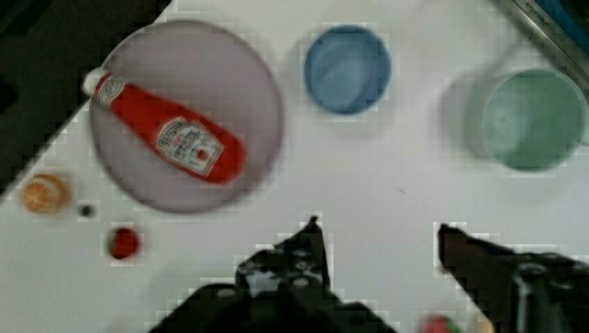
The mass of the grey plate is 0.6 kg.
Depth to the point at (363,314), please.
0.087 meters
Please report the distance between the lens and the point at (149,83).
0.550 meters
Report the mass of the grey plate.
0.6 kg
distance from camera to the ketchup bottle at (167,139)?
0.502 meters
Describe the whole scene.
A white table is seen from above, with a red bottle lying on a round grey plate, a blue bowl and a green bowl or cup. Small orange and red items sit at the left, and a few colourful items are partly visible at the bottom. Black gripper parts reach in from the bottom edge.
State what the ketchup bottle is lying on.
A round grey plate
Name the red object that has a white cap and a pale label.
It is a ketchup bottle.
